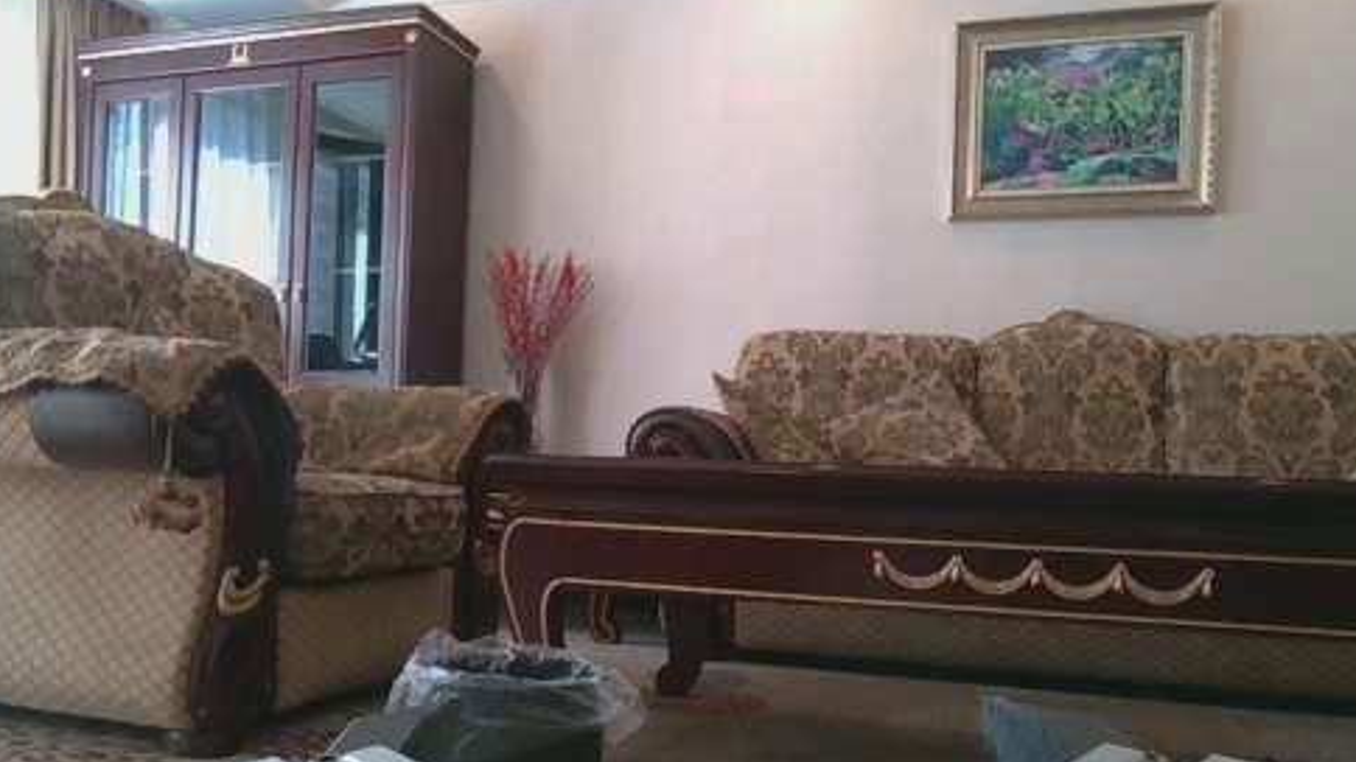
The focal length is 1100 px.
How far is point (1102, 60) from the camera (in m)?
3.359
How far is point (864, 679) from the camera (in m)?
2.618
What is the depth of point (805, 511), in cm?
158.6
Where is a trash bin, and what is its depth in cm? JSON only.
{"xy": [511, 718], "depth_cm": 111.4}
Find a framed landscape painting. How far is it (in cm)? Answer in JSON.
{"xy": [1085, 110], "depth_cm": 337.6}
